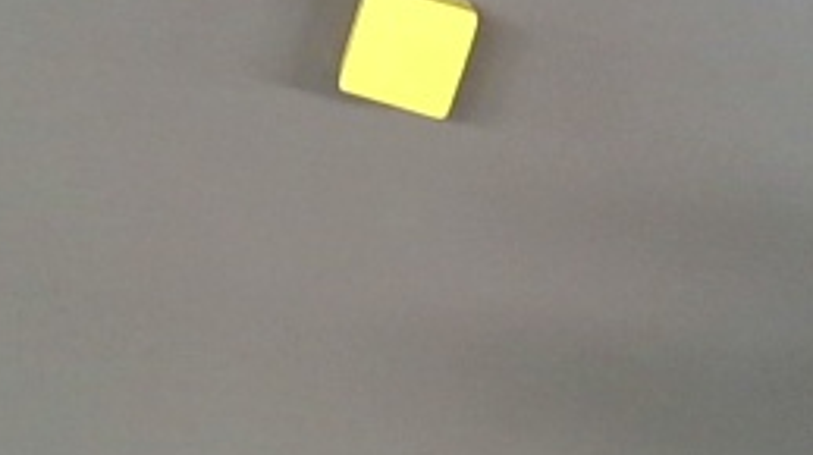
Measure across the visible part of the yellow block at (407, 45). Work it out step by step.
Real span ≈ 5.0 cm
Endpoints: (354, 30), (465, 63)
Span in the image = sqrt((465 - 354)^2 + (63 - 30)^2) = 116 px
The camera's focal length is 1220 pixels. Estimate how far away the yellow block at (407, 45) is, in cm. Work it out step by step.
Depth = focal length * real span / span in the image = 1220 * 5.0 / 116 = 52.6 cm
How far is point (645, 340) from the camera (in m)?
0.604
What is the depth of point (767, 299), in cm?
59.9
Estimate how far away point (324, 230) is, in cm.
59.4
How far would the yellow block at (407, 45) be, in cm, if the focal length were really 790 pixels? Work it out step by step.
Depth = focal length * real span / span in the image = 790 * 5.0 / 116 = 34.1 cm
